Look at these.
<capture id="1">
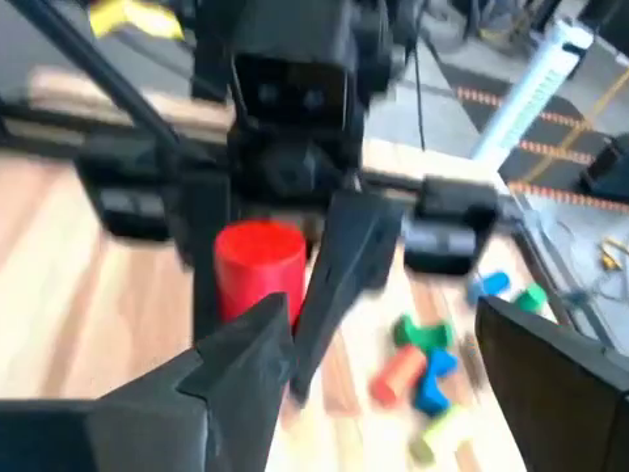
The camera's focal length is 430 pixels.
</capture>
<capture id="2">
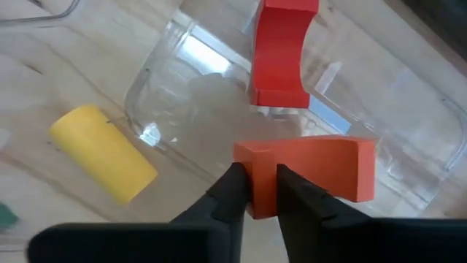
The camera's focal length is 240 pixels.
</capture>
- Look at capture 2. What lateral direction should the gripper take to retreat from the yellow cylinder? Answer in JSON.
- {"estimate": "right"}
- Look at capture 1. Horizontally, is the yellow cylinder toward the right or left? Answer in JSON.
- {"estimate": "right"}
